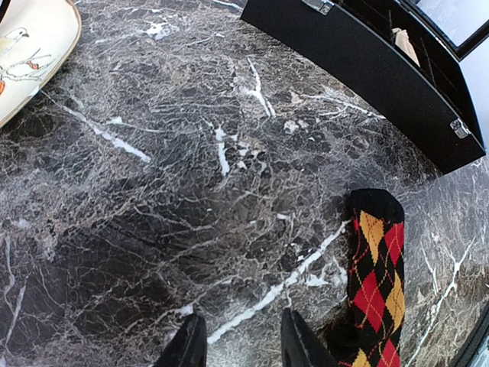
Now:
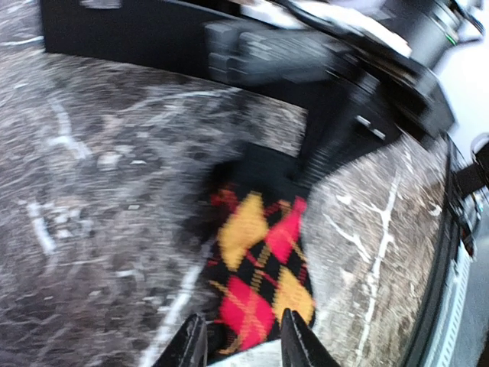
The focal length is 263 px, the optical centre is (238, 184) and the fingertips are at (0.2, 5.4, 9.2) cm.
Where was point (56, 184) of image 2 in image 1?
[245, 124]
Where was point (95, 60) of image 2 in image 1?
[283, 45]
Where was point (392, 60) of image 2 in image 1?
out of view
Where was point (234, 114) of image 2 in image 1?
[379, 135]
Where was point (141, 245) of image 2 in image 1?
[299, 200]
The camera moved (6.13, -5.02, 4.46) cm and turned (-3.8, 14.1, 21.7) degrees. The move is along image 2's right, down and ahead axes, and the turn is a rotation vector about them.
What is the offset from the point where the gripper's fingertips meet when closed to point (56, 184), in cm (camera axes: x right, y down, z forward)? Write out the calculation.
Same point in image 1: (245, 124)
Lens distortion: too large to triangulate
Depth by eye ≈ 15.3 cm
Right of the camera ≈ -12.7 cm
Down from the camera ≈ 0.0 cm
Offset = (right, down, depth) - fingertips = (-12.7, 0.0, 15.3) - (0.2, 5.4, 9.2) = (-12.9, -5.4, 6.1) cm
Between the fingers? no
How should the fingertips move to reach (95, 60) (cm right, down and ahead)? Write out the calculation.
Same point in image 1: (283, 45)
Lens distortion: too large to triangulate
Depth by eye ≈ 20.7 cm
Right of the camera ≈ -13.7 cm
Down from the camera ≈ -11.9 cm
Offset = (right, down, depth) - fingertips = (-13.7, -11.9, 20.7) - (0.2, 5.4, 9.2) = (-13.9, -17.3, 11.5) cm
Between the fingers? no
